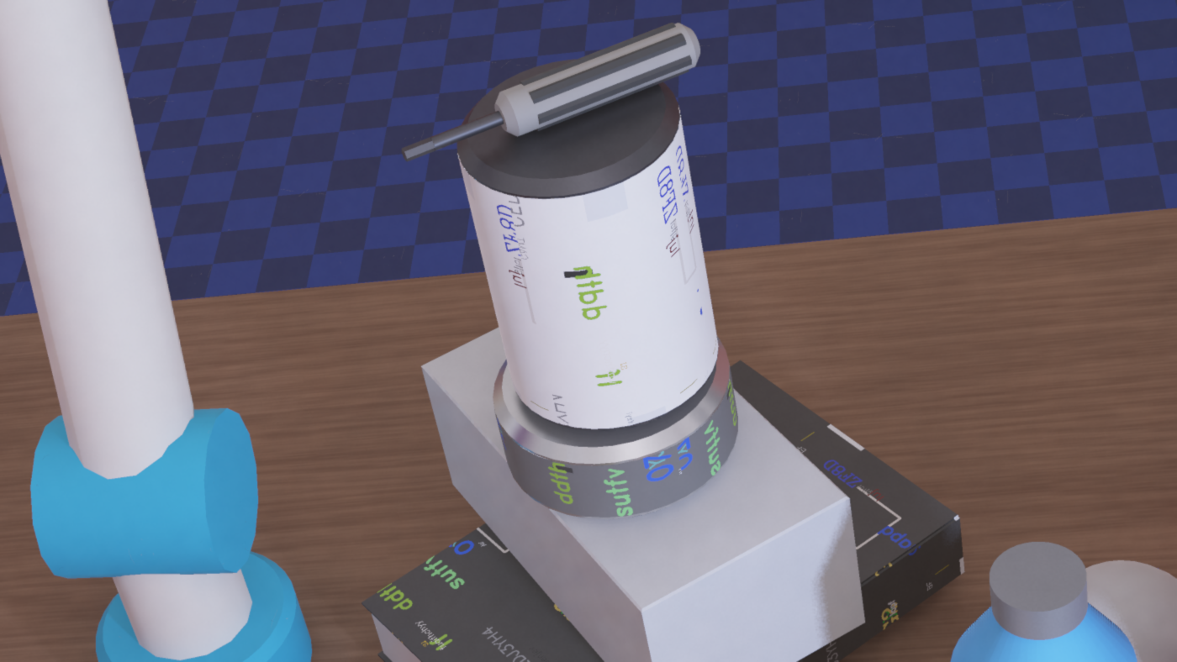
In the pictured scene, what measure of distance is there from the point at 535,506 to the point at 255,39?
6.045ft

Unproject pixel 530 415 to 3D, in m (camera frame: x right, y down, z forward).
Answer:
(-0.020, 0.030, 0.870)

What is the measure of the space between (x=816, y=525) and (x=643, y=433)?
0.07 metres

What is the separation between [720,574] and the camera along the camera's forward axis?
85.1 centimetres

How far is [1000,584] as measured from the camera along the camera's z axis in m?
0.78

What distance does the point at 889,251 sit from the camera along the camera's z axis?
3.707 feet

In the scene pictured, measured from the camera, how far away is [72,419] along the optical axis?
0.90 m

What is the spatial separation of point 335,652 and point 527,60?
1.61 metres

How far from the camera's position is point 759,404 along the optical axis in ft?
3.30

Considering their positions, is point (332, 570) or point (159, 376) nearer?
point (159, 376)

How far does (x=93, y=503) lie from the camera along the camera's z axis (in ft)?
2.96

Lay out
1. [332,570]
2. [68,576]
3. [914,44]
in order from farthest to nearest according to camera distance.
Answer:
[914,44], [332,570], [68,576]

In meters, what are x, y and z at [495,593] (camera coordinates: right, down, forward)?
(-0.035, 0.100, 0.948)

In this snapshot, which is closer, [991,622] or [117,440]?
[991,622]

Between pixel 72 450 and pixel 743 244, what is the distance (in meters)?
1.41

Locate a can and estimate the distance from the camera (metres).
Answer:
(594, 259), 0.804 metres

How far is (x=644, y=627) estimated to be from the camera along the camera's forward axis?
84.5 cm

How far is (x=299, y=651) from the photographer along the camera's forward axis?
0.97 metres
